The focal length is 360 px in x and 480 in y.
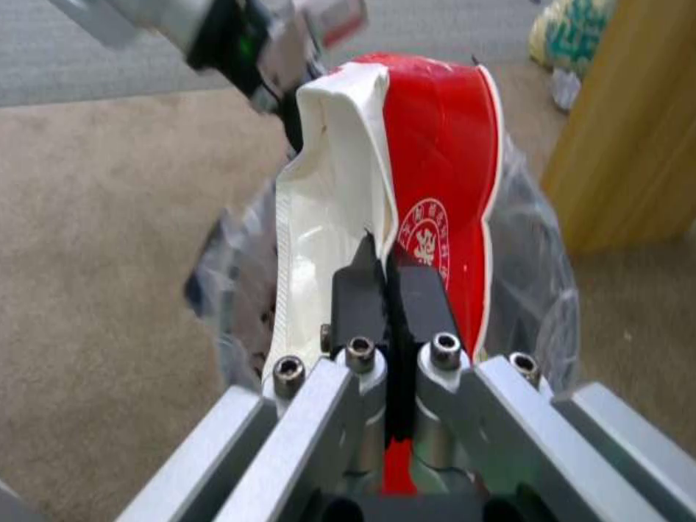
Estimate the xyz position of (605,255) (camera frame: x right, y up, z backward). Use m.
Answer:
(0.521, 0.008, -0.717)

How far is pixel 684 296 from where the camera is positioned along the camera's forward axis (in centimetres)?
66.8

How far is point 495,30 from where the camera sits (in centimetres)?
125.4

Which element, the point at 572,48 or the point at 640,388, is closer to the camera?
the point at 640,388

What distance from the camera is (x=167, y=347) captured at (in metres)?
0.604

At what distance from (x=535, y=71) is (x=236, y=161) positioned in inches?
36.40

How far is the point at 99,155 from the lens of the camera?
843 mm

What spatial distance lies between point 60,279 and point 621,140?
3.234 ft

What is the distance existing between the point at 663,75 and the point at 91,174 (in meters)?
1.074

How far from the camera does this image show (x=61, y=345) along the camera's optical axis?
1.969ft

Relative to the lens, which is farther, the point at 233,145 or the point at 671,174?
the point at 233,145

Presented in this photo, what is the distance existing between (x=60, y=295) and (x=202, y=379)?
1.044 feet

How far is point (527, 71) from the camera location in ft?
3.600

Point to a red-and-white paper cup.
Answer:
(405, 195)

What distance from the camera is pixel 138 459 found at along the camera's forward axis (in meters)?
0.511

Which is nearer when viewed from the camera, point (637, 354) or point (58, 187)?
point (637, 354)

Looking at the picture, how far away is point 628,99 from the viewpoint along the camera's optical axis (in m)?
0.503

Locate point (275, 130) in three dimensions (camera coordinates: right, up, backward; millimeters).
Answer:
(-185, 250, -912)
